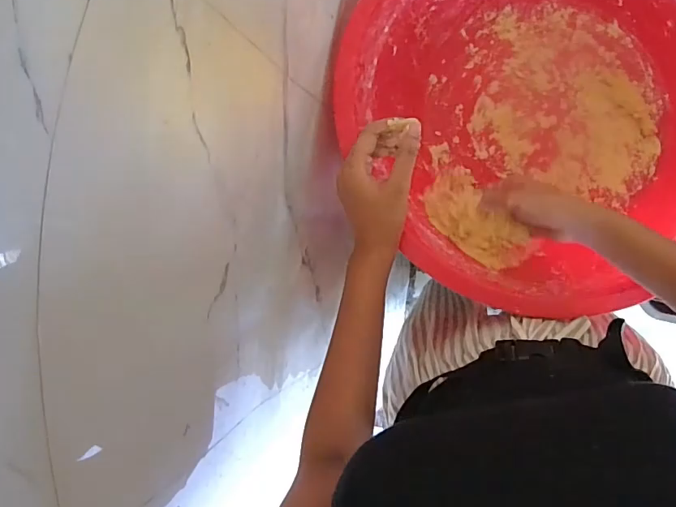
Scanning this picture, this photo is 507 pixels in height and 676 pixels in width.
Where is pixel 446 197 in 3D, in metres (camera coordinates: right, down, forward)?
(0.116, -0.061, 0.532)

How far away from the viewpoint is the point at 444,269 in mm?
469

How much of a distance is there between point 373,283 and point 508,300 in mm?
130

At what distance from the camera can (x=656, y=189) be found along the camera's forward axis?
0.51 metres

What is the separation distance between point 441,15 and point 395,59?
3.35 inches

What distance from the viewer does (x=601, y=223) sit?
399 millimetres

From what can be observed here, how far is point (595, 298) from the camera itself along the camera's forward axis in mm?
433

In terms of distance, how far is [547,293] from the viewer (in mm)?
450

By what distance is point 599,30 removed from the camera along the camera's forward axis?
0.53 metres

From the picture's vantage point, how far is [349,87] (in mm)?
478

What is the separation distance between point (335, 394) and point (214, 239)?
0.18m

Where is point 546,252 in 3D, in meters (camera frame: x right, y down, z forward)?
(0.239, -0.002, 0.542)

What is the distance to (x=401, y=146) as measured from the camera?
42.1cm

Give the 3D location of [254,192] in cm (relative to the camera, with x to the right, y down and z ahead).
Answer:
(-6.8, -4.8, 39.5)

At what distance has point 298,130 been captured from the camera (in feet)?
1.50
